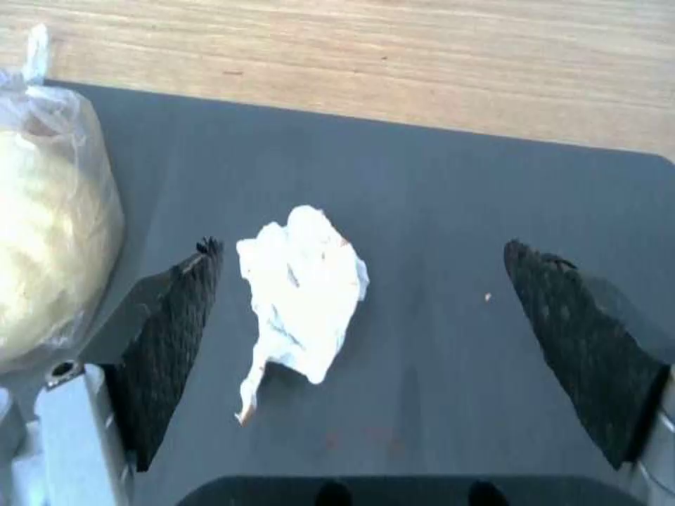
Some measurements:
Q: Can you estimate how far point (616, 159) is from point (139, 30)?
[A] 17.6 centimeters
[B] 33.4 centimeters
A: [B] 33.4 centimeters
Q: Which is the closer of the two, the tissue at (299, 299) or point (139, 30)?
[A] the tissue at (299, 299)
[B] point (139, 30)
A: [A] the tissue at (299, 299)
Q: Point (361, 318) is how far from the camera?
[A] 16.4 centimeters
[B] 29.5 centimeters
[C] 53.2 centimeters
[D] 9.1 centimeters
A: [A] 16.4 centimeters
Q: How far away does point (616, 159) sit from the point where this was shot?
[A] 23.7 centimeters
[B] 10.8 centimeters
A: [A] 23.7 centimeters
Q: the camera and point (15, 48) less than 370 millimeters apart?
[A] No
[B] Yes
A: [B] Yes
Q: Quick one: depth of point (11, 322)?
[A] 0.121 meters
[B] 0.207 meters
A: [A] 0.121 meters
